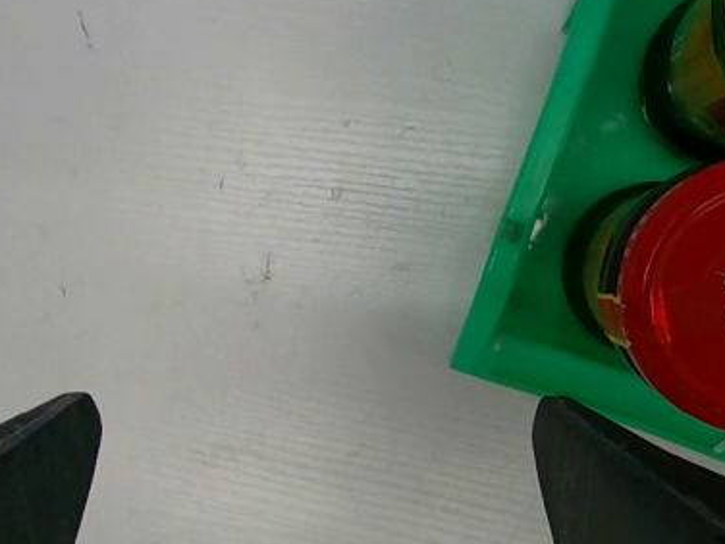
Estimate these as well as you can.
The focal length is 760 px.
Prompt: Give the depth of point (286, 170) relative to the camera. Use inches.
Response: roughly 12.9 inches

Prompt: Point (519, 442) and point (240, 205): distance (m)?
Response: roughly 0.158 metres

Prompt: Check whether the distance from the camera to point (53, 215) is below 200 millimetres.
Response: no

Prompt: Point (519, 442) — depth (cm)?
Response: roughly 31.8 centimetres

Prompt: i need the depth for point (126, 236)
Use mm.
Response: roughly 336 millimetres

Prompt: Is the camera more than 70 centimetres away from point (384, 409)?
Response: no

